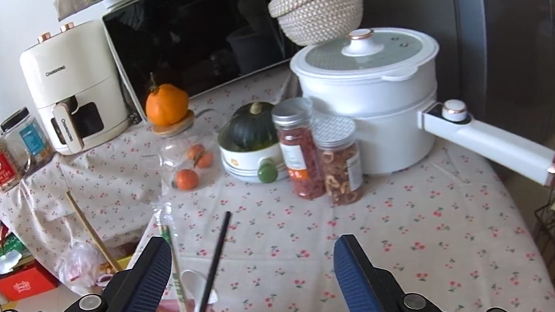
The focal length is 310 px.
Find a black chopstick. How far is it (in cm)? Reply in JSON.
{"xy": [228, 215], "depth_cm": 48.3}
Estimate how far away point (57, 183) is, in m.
0.654
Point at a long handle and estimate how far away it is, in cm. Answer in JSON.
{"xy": [112, 262], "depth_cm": 25.3}
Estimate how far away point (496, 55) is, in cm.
45.0
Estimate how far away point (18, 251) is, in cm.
65.9
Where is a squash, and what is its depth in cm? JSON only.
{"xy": [165, 102], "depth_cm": 51.3}
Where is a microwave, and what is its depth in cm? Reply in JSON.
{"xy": [200, 29], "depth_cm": 59.7}
